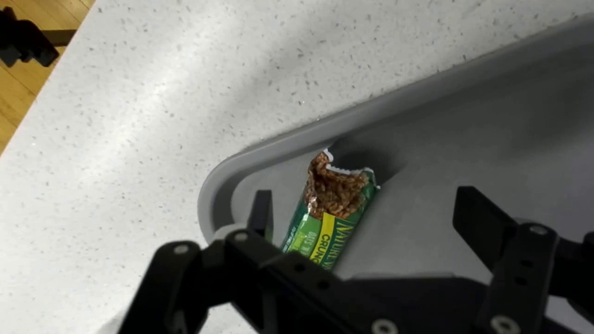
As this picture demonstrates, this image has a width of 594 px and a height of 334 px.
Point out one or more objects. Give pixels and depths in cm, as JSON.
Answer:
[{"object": "green bar", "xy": [334, 204], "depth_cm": 21.4}]

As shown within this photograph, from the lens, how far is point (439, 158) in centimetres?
21.9

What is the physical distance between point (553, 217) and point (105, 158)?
0.321 metres

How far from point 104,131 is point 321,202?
0.168 metres

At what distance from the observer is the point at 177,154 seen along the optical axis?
249mm

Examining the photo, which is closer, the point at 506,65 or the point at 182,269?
the point at 182,269

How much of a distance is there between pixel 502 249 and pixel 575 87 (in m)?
0.132

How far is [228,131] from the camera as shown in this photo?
235mm

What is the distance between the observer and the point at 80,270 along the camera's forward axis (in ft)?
1.030

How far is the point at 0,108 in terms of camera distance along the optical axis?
1300 mm

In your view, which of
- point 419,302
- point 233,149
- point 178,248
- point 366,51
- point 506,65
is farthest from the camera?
point 233,149

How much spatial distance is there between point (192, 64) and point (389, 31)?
0.408 ft

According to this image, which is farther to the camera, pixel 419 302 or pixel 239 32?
pixel 239 32

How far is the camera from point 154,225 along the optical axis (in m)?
0.279

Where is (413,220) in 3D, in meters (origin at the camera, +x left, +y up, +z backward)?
(-0.080, -0.041, -0.240)

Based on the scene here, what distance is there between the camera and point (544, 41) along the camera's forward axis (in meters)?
0.172

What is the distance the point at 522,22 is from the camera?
0.184m

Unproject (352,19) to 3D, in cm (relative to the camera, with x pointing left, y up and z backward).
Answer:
(-3.0, 8.3, -19.5)
